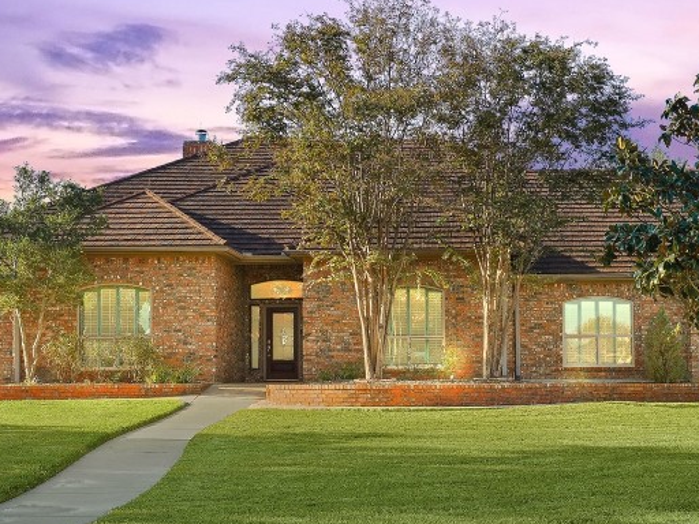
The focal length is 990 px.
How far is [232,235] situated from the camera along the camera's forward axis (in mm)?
27076

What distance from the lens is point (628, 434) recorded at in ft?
46.7

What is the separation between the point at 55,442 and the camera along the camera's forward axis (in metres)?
14.1

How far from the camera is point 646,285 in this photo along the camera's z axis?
10.1m

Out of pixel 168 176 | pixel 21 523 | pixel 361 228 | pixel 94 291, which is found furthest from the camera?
pixel 168 176

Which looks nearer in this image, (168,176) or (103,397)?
(103,397)

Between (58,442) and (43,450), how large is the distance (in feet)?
3.00

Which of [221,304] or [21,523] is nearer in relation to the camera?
[21,523]

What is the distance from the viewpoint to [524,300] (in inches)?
1003

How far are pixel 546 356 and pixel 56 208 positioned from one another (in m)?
12.5

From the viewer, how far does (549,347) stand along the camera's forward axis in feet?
83.0

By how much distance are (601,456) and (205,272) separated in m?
15.4

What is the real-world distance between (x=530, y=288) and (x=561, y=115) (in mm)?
5733

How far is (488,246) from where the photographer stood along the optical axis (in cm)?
2237

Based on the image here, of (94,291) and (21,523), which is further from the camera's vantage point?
(94,291)

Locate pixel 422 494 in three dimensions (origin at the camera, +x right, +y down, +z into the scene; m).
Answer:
(0.71, 2.25, 9.38)

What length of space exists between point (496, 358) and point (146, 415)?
926cm

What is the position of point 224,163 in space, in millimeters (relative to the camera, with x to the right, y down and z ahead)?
(-2789, -2218, 23185)

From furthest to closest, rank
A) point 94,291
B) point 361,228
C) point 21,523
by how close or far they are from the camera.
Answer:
point 94,291
point 361,228
point 21,523

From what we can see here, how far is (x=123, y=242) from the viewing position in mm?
25519

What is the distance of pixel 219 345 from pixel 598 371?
9.78m

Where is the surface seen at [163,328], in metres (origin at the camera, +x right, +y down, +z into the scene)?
(-4.63, 1.70, 25.39)

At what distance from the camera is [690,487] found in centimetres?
934
